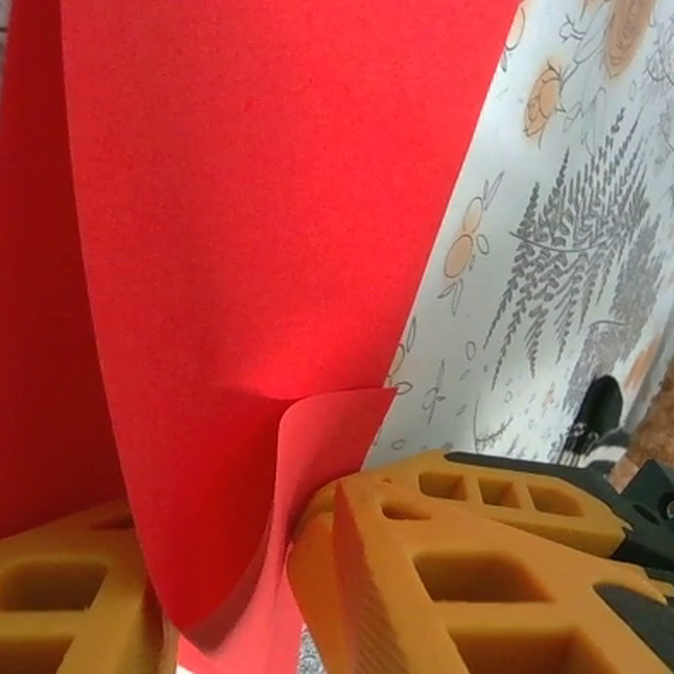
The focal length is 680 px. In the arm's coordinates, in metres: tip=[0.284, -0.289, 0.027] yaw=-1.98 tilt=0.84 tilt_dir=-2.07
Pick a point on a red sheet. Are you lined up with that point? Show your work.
Red sheet: at (282, 21)
Where the gripper would land if it went straight down: (199, 470)
Error right in the image ~ 0.022 m
Error up in the image ~ 0.061 m
Image right, in the arm's axes = (cos(yaw), sin(yaw)) = (cos(-1.98), sin(-1.98)) = (-0.398, -0.917)
Image up, in the arm's axes = (-sin(yaw), cos(yaw)) = (0.917, -0.398)
Move = error right * image right + error up * image up = 0.022 * (-0.398, -0.917) + 0.061 * (0.917, -0.398) = (0.047, -0.044) m
Goal = tip + move = (0.284, -0.289) + (0.047, -0.044) = (0.331, -0.333) m
Length of the move = sqrt(0.047**2 + (-0.044)**2) = 0.064 m
Lined up (within 0.02 m)? 0.064 >= 0.02, so no
